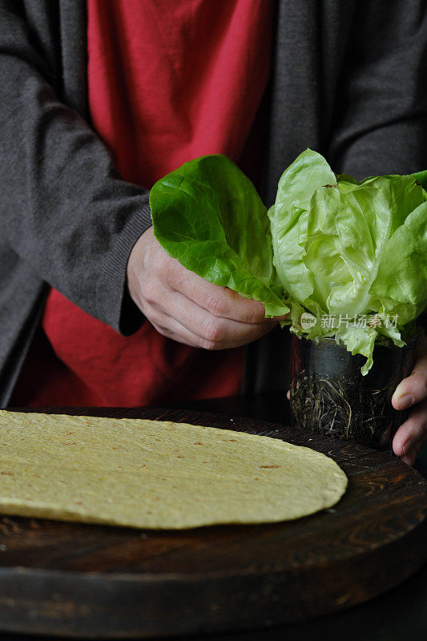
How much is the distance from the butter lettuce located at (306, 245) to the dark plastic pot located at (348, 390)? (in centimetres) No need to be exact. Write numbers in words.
Ten centimetres
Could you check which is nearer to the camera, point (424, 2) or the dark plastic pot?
The dark plastic pot
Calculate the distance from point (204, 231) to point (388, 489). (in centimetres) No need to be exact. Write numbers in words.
Twenty centimetres
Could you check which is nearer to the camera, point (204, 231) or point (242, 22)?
Point (204, 231)
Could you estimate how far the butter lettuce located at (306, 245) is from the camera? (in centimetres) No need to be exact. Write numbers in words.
Sixty-four centimetres
